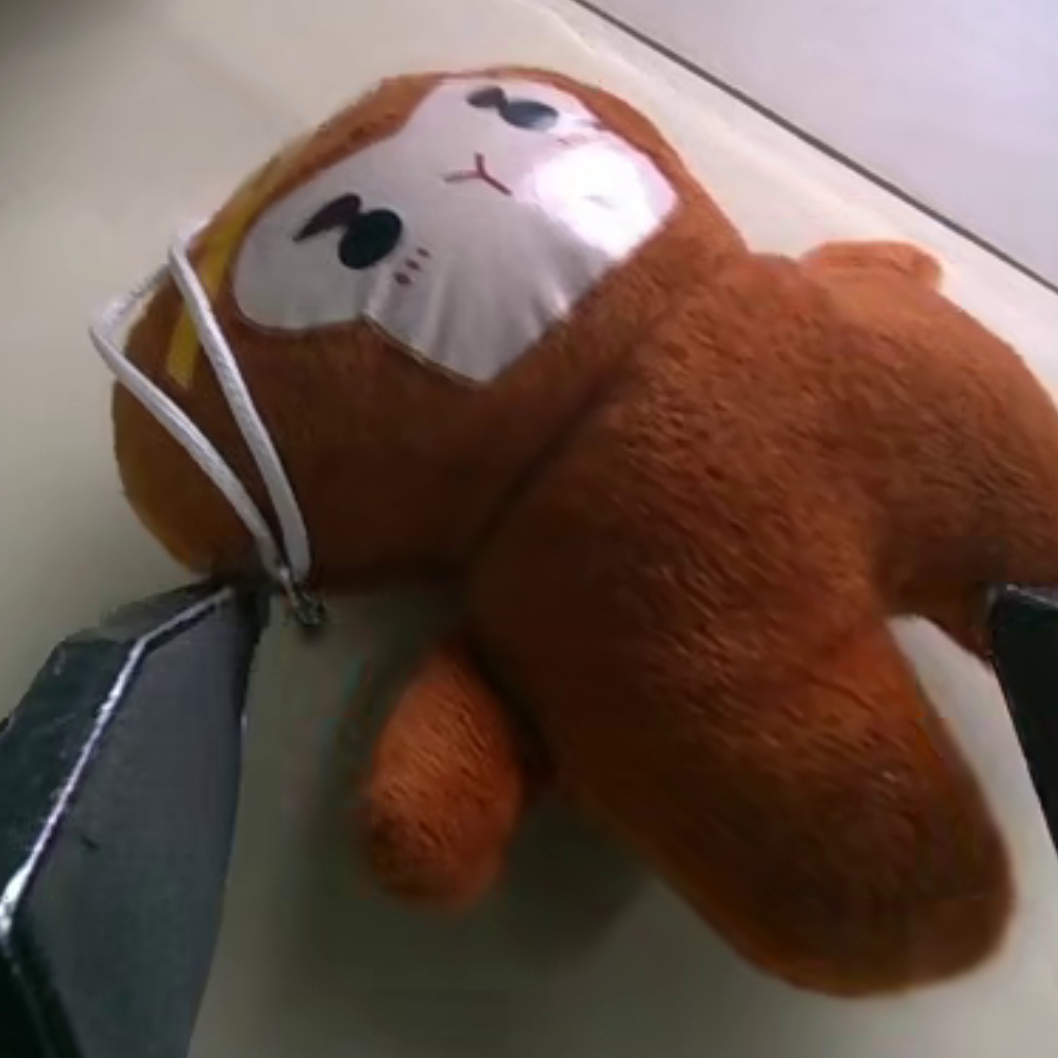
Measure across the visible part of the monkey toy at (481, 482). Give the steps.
True size ≈ 8.8 cm
Edge pixels: (122, 304), (935, 707)
Size in pixels = √((935 - 122)² + (707 - 304)²) = 907 px
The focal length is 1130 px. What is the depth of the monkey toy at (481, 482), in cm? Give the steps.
Depth = focal length × true size / size in pixels = 1130 × 8.8 / 907 = 11.0 cm
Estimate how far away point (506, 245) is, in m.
0.110
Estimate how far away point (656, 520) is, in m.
0.100
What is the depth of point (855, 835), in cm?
9.6
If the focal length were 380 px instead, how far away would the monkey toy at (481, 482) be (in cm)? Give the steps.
Depth = focal length × true size / size in pixels = 380 × 8.8 / 907 = 3.7 cm
